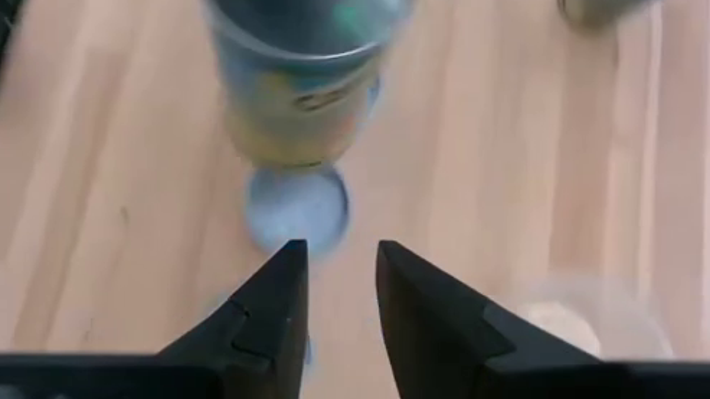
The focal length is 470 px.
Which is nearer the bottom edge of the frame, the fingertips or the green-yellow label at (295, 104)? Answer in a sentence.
The fingertips are nearer the bottom of the frame than the green-yellow label at (295, 104).

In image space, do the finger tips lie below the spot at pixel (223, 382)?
No.

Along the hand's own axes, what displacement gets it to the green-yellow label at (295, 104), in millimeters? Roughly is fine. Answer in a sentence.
The end effector reaches the green-yellow label at (295, 104) with its fingertips after moving 13 mm left, 27 mm up and 53 mm forward.

